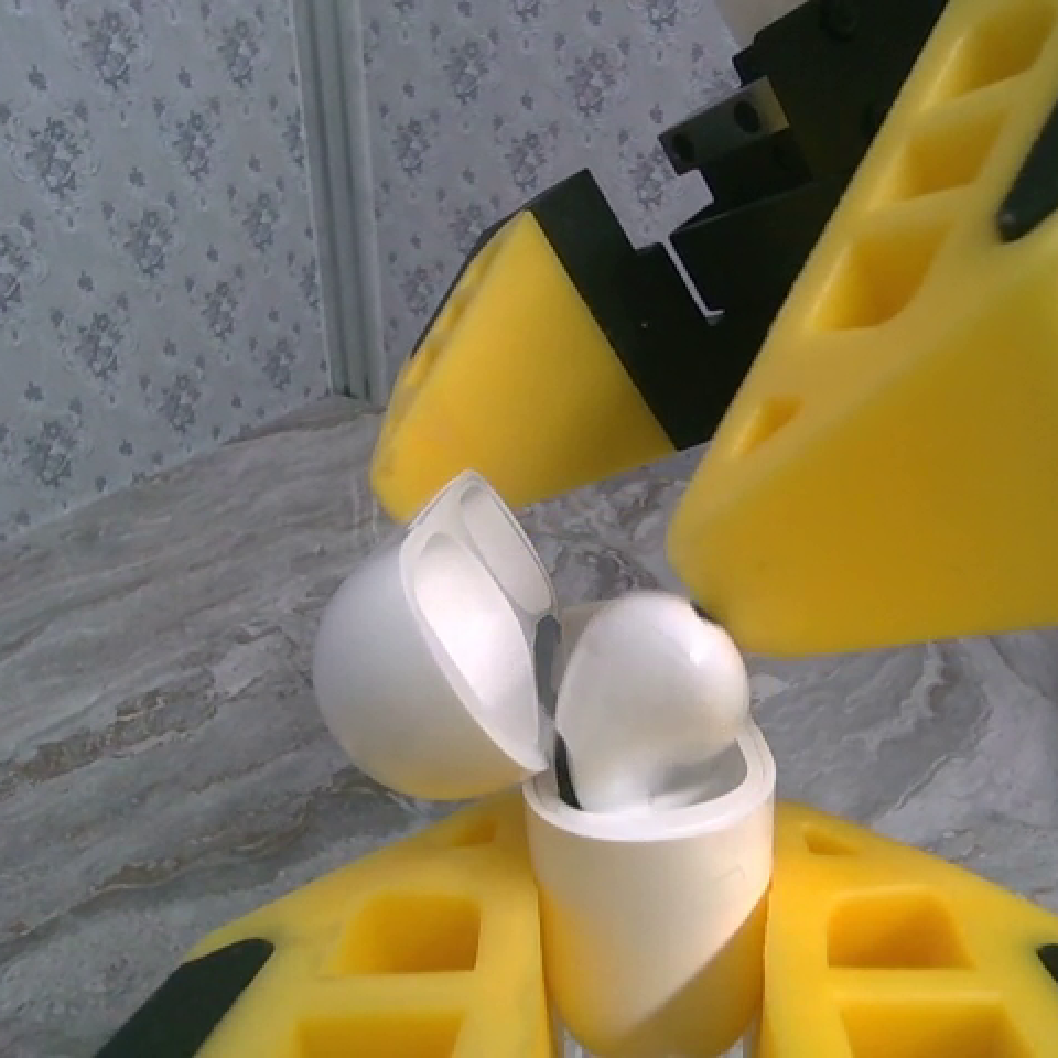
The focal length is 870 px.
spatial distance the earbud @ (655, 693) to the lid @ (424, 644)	1.8 centimetres.
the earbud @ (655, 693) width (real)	1.5 centimetres.
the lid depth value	6.1 centimetres.
